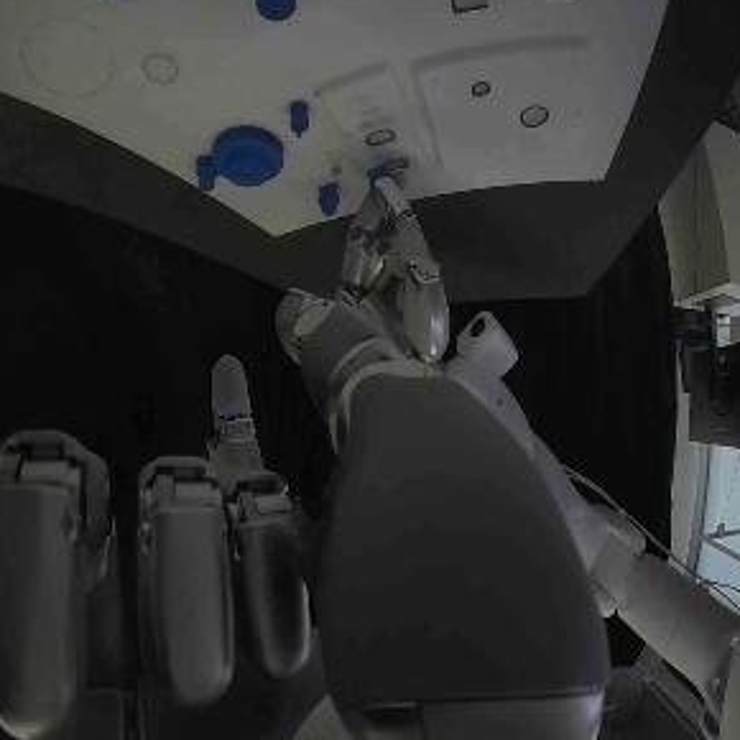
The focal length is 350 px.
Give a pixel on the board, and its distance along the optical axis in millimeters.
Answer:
(195, 54), 168 millimeters

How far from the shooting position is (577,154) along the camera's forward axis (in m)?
0.27

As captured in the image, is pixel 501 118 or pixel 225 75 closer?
pixel 225 75

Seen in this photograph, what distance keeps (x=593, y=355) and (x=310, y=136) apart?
1525mm

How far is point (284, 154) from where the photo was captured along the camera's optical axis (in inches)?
11.40

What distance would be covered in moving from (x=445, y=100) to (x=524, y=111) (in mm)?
61

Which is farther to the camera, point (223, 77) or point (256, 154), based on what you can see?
point (256, 154)

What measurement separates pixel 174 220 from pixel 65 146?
0.17m

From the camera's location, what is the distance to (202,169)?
0.877 ft

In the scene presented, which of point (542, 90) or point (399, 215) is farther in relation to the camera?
point (399, 215)

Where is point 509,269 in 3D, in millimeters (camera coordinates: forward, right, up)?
(591, 247, 146)

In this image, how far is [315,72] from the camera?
0.678 feet

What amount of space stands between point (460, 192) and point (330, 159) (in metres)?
0.15

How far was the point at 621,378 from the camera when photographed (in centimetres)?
120.4

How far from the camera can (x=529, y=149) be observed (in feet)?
0.90

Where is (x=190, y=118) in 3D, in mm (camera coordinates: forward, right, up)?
(222, -131, 162)

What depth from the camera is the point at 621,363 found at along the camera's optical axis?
1.21m

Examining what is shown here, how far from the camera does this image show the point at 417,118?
0.25 metres
